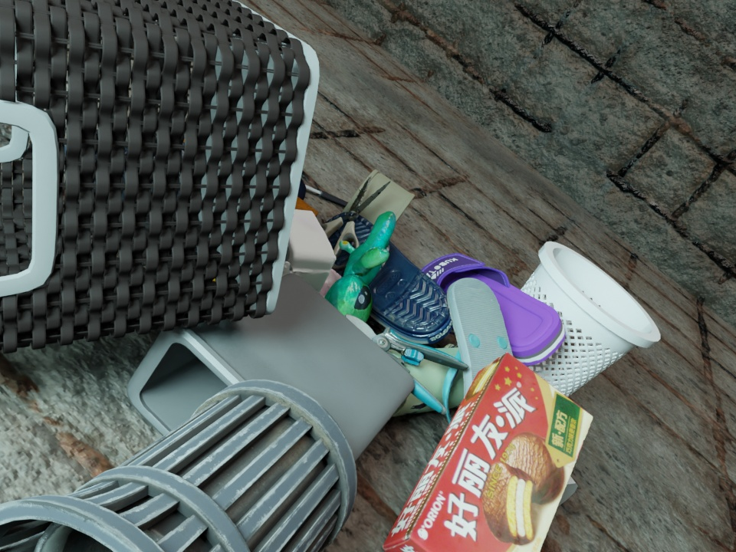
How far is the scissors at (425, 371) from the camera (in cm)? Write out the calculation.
Opposite edges: (345, 316), (458, 350)
Physical span across the line of sight ≈ 12.6 cm
Apparent span = √((458 − 345)² + (350 − 316)²) = 118 px
Focal length ≈ 700 px
Distance from the camera = focal length × physical span / apparent span = 700 × 12.6 / 118 = 74.7 cm
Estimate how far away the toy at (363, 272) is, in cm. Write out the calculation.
Opposite edges: (389, 211), (354, 317)
Physical span across the line of sight ≈ 13.3 cm
Apparent span = √((389 − 354)² + (317 − 211)²) = 112 px
Distance from the camera = focal length × physical span / apparent span = 700 × 13.3 / 112 = 83.1 cm
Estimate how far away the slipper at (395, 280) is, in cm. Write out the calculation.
Opposite edges: (391, 212), (419, 343)
Physical span across the line of sight ≈ 18.3 cm
Apparent span = √((419 − 391)² + (343 − 212)²) = 134 px
Distance from the camera = focal length × physical span / apparent span = 700 × 18.3 / 134 = 95.6 cm
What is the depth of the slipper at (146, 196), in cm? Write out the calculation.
Opposite edges: (61, 199), (227, 199)
Physical span across the line of sight ≈ 18.3 cm
Apparent span = 227 − 61 = 166 px
Distance from the camera = focal length × physical span / apparent span = 700 × 18.3 / 166 = 77.2 cm
